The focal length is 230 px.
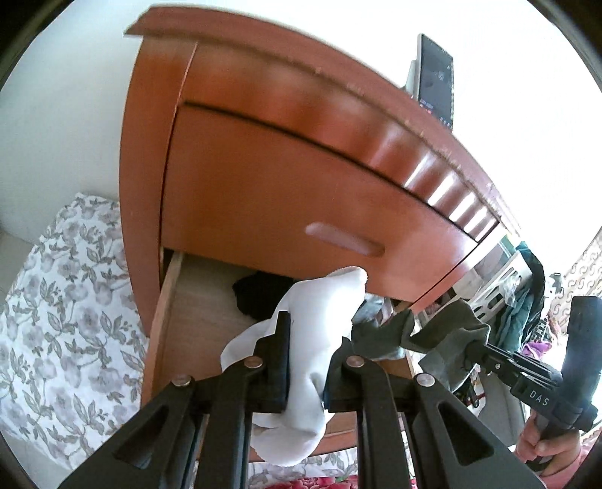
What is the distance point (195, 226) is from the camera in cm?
20.2

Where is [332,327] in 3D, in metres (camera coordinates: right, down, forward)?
(0.014, 0.030, 0.097)

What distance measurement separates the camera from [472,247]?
266 millimetres

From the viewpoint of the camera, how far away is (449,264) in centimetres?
28.6

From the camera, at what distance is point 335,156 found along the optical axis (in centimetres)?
16.7

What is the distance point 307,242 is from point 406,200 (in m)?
0.11

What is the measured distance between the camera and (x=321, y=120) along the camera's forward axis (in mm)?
144

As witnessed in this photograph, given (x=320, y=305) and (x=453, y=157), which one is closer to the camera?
(x=320, y=305)

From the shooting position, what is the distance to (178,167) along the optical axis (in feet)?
0.51

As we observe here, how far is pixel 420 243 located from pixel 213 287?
0.29m

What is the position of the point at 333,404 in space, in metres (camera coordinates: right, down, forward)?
(0.012, 0.051, 0.069)

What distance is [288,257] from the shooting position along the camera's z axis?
0.25 m

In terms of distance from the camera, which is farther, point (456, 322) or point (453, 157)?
point (456, 322)

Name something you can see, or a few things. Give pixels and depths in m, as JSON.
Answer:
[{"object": "black garment", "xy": [260, 293], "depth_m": 0.306}, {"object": "white garment", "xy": [323, 301], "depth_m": 0.108}]

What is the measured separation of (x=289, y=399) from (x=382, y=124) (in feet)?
0.60

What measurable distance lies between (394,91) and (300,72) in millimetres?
62

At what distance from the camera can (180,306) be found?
28.0cm

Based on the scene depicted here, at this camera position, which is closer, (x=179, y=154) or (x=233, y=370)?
(x=233, y=370)
